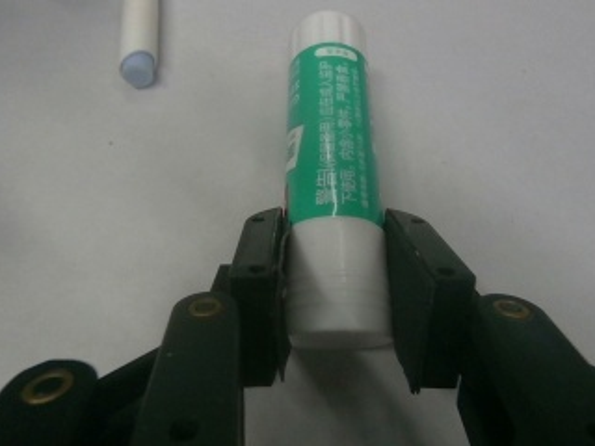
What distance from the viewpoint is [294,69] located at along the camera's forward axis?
0.100 metres

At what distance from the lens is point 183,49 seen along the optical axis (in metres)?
0.148

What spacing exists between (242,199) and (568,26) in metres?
0.138

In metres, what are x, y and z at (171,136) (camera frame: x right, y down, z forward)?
(-0.041, -0.028, 0.131)

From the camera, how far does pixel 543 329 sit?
0.063 meters

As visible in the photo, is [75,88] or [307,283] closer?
[307,283]

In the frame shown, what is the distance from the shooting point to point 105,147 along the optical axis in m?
0.130

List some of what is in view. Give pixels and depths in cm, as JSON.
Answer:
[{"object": "green-and-white glue stick", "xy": [330, 158], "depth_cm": 8.4}]

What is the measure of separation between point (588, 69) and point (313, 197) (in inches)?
4.95

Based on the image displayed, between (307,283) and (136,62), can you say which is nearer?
(307,283)

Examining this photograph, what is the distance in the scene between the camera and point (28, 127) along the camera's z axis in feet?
0.439

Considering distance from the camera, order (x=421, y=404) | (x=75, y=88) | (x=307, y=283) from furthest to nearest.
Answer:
(x=75, y=88) > (x=421, y=404) > (x=307, y=283)

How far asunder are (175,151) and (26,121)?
5.4 cm

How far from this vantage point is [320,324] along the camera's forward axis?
7.0cm

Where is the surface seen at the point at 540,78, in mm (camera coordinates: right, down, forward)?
(84, -50, 140)

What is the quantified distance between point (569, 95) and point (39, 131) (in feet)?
0.586

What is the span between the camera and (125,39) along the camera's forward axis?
13.4cm

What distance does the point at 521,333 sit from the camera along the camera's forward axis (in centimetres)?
6.1
